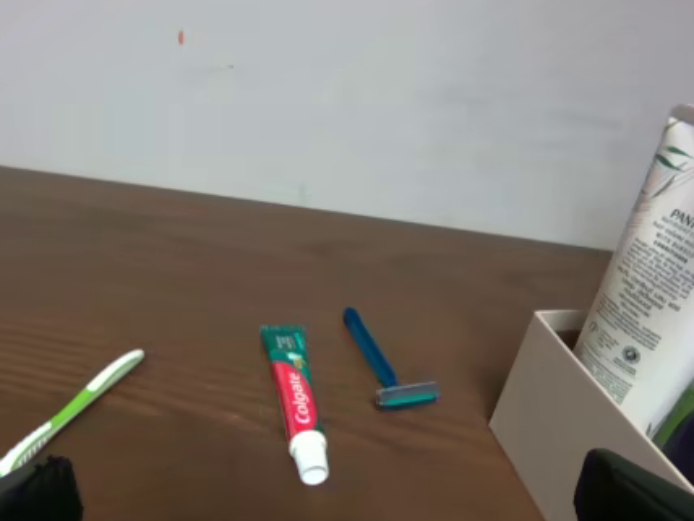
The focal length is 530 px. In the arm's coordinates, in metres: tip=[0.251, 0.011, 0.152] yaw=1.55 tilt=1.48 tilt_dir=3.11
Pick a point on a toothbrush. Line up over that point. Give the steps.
Toothbrush: pixel (73, 409)
Where the gripper would land: below the picture
Offset right in the picture ≈ -0.126 m
Offset up in the picture ≈ 0.168 m
Picture right, in the arm's axes = (cos(yaw), sin(yaw)) = (cos(1.55), sin(1.55)) = (0.021, 1.000)
Picture up, in the arm's axes = (-sin(yaw), cos(yaw)) = (-1.000, 0.021)
Move = offset right * picture right + offset up * picture up = -0.126 * (0.021, 1.000) + 0.168 * (-1.000, 0.021) = (-0.171, -0.122) m
New position = tip + move = (0.251, 0.011) + (-0.171, -0.122) = (0.080, -0.111) m
Distance to move = sqrt((-0.171)^2 + (-0.122)^2) = 0.210 m
Lined up before the move (within 0.02 m)? 0.210 >= 0.02, so no
